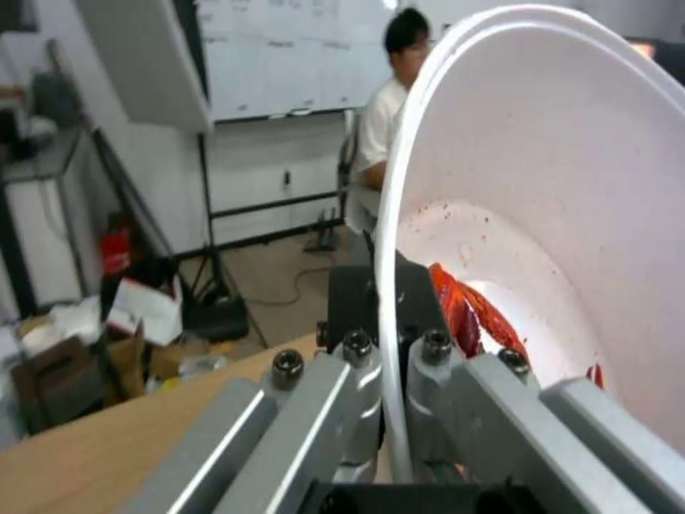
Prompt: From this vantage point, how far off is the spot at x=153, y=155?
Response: 2.46 m

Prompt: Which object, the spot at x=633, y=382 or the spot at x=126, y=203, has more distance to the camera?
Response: the spot at x=126, y=203

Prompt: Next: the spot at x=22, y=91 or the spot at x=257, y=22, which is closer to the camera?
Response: the spot at x=22, y=91

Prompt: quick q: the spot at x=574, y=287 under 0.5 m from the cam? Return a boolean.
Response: true

